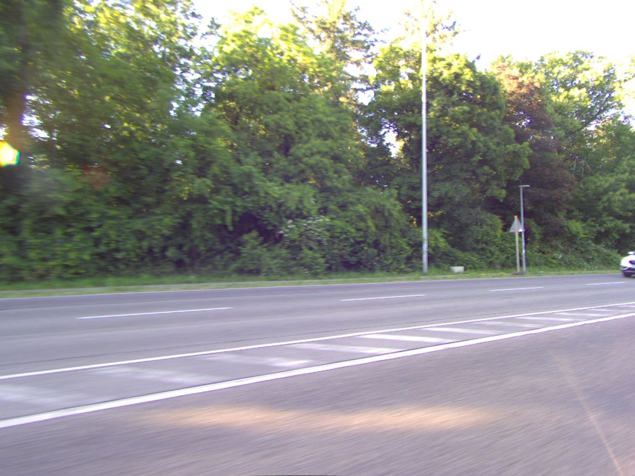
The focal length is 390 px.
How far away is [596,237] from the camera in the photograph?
111ft

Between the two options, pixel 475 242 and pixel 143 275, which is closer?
pixel 143 275

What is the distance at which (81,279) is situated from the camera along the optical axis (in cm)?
1377

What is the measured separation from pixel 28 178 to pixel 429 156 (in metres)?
21.3

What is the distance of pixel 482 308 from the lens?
900 centimetres

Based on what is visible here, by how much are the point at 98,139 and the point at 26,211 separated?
416 cm

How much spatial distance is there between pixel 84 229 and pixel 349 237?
459 inches

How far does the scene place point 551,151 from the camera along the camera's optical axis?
31364 millimetres

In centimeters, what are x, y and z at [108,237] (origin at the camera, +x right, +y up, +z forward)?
(-808, 4, 1478)

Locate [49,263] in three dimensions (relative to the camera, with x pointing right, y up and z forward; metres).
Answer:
(-9.60, -0.86, 13.55)

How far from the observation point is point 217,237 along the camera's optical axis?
1782 cm

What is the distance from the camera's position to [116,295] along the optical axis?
972 centimetres

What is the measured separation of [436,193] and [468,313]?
17.1m

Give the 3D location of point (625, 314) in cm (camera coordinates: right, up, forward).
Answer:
(649, -155, 852)

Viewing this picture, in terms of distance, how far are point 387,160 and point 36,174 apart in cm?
2060

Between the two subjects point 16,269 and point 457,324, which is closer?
point 457,324

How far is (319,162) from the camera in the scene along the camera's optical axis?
804 inches

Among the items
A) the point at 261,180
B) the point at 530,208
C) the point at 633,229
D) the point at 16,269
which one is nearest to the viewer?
the point at 16,269

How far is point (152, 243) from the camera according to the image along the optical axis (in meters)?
15.5

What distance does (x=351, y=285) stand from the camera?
12.8m

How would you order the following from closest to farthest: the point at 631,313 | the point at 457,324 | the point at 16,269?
the point at 457,324 < the point at 631,313 < the point at 16,269

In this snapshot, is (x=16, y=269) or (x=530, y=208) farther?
(x=530, y=208)

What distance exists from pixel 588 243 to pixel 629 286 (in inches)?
792
